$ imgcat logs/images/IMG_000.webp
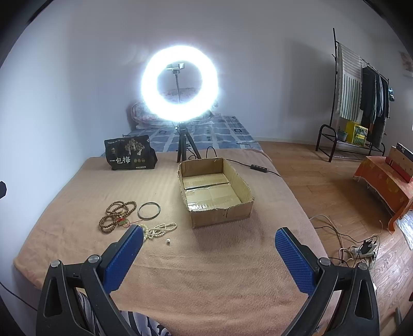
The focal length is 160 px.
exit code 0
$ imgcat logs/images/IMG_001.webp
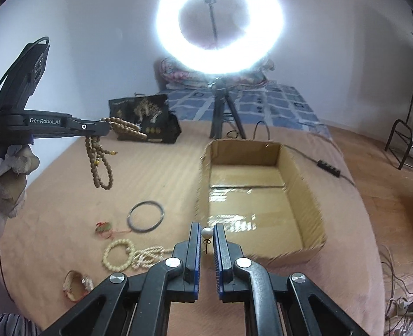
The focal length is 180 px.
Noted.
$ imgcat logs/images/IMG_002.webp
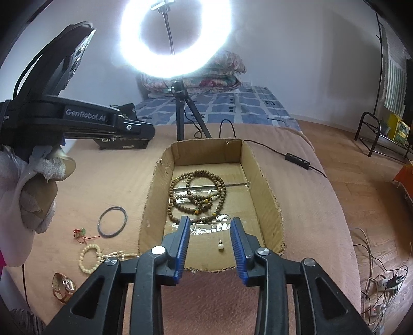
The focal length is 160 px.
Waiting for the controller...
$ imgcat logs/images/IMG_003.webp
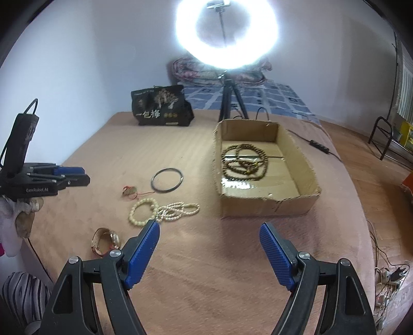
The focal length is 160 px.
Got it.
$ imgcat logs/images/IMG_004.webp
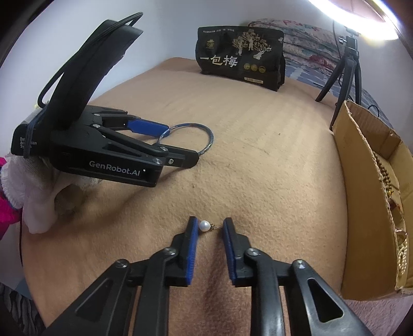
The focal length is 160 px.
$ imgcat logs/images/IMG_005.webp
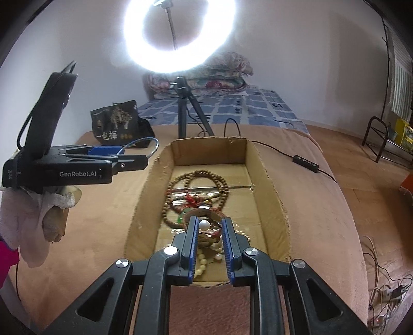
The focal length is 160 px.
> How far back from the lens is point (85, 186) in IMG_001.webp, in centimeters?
Roughly 38.0 centimeters from the viewpoint.
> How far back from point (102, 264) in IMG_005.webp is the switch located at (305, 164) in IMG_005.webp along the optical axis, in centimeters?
Depth difference is 14.5 centimeters.
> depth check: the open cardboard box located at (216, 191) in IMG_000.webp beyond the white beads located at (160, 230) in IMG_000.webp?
Yes.
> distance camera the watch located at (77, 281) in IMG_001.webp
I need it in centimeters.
The camera is 19.2 centimeters from the watch located at (77, 281) in IMG_001.webp.
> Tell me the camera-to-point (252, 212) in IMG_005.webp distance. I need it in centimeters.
That's 24.0 centimeters.
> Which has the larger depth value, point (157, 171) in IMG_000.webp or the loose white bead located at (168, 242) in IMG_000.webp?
Point (157, 171) in IMG_000.webp sits farther back.
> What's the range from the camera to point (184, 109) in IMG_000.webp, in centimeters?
Roughly 51.3 centimeters from the viewpoint.
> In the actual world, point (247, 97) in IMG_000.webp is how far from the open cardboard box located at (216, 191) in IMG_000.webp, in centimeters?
The distance is about 153.6 centimeters.
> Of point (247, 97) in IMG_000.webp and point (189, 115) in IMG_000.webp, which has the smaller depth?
Point (189, 115) in IMG_000.webp, I think.
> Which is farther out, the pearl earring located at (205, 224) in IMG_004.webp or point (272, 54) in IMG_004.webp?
Point (272, 54) in IMG_004.webp, I'd say.
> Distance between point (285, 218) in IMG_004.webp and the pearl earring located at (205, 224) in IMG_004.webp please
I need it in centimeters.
I get 6.8 centimeters.
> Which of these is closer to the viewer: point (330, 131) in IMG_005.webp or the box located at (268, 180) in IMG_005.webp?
The box located at (268, 180) in IMG_005.webp is nearer the lens.
